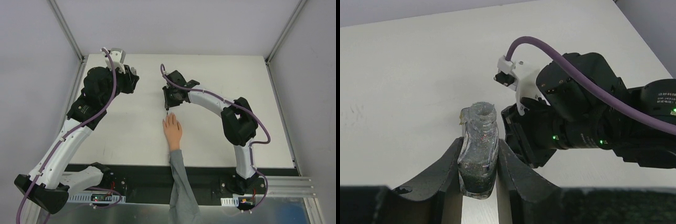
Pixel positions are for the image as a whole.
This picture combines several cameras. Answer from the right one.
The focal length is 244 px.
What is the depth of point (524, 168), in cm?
9.8
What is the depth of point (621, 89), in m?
0.26
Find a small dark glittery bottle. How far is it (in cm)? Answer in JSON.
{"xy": [480, 126], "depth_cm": 12.1}
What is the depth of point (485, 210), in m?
0.45
